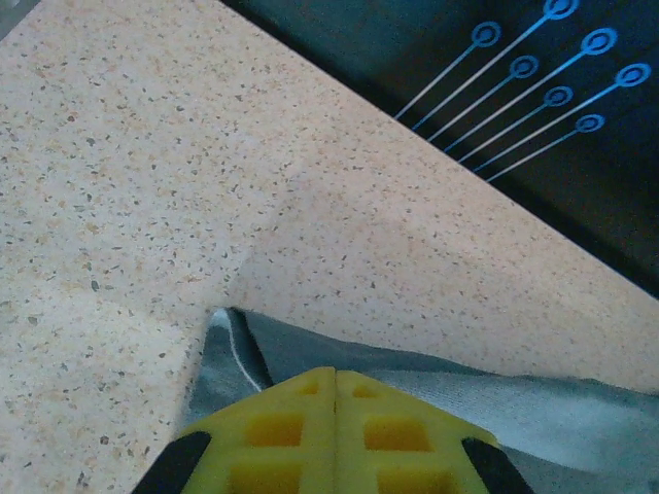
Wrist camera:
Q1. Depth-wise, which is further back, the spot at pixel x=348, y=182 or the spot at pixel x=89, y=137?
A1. the spot at pixel x=348, y=182

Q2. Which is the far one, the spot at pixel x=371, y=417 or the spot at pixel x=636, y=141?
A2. the spot at pixel x=636, y=141

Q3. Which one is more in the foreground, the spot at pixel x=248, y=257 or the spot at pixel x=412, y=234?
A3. the spot at pixel x=248, y=257

